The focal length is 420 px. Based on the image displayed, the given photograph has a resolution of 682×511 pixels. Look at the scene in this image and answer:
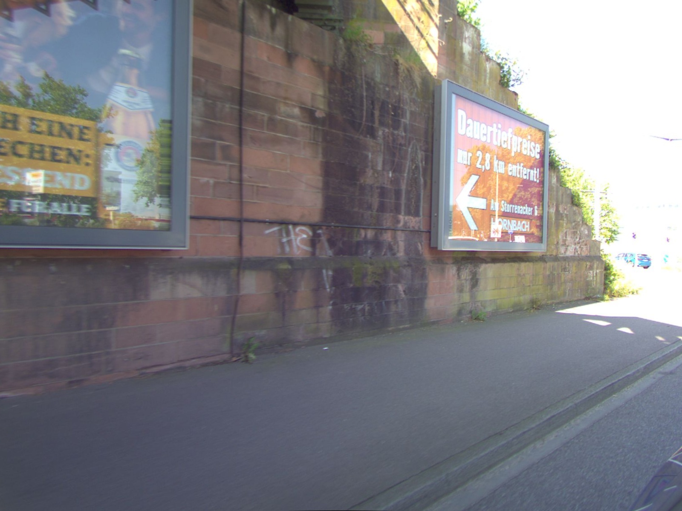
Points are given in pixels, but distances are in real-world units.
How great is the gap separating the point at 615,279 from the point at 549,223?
4.96 meters

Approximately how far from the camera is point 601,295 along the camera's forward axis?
1214 centimetres

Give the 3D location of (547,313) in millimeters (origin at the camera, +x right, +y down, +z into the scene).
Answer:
(4765, 1182, 8828)

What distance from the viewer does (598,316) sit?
8.70m

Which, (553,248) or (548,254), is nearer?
(553,248)

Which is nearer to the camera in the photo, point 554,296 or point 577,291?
point 554,296

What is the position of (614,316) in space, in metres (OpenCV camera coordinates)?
(6.16, 1.24, 8.71)

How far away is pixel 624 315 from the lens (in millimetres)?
8761

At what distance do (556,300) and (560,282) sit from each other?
0.47 meters

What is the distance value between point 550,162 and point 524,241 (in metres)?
48.7

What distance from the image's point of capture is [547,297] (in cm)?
949

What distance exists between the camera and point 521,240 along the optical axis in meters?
54.1

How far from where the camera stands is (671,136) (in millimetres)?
31343

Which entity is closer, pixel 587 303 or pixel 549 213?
pixel 549 213

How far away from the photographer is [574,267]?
35.9 feet

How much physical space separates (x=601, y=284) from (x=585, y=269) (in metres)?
0.82

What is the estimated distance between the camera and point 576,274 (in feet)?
36.3

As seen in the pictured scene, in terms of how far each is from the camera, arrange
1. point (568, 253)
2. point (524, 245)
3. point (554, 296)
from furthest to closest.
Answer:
point (524, 245), point (568, 253), point (554, 296)

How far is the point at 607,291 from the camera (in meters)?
12.4

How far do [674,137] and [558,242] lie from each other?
31.7 m

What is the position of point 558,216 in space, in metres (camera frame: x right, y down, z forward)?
(5.66, -0.89, 9.93)

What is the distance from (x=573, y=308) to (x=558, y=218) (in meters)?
2.08

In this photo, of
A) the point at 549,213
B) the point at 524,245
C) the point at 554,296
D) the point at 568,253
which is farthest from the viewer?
the point at 524,245
